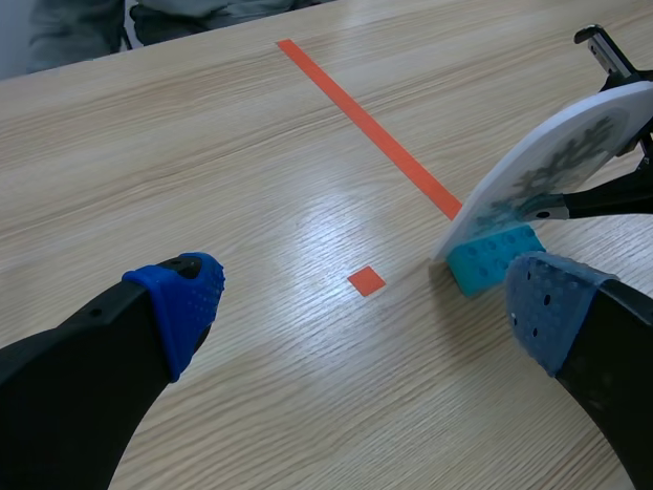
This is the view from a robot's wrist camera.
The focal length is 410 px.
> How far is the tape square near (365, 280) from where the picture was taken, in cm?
28.2 centimetres
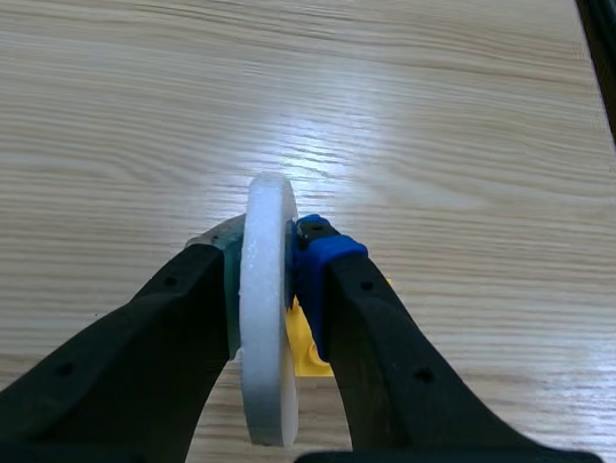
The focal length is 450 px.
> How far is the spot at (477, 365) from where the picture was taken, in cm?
20.5 centimetres
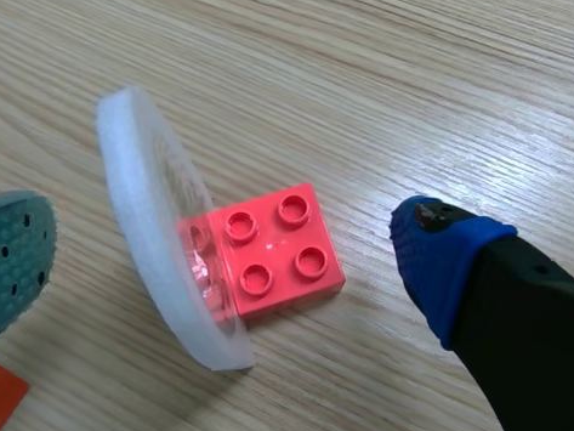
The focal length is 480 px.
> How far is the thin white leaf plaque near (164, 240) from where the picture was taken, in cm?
7.1 centimetres
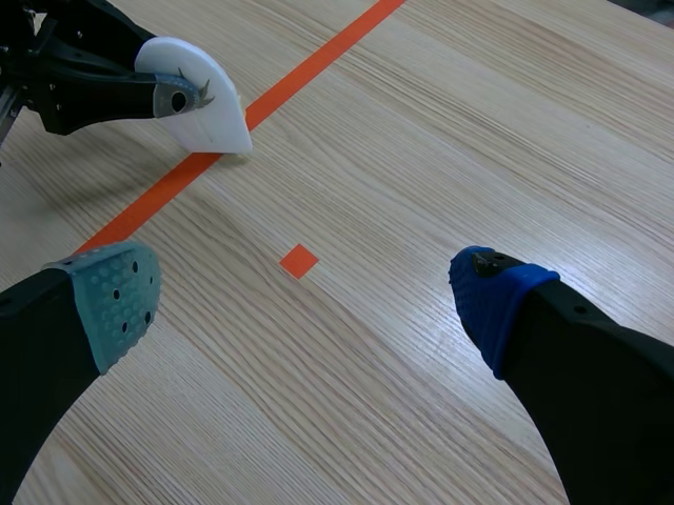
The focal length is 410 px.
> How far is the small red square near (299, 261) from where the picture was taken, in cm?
28.7 centimetres
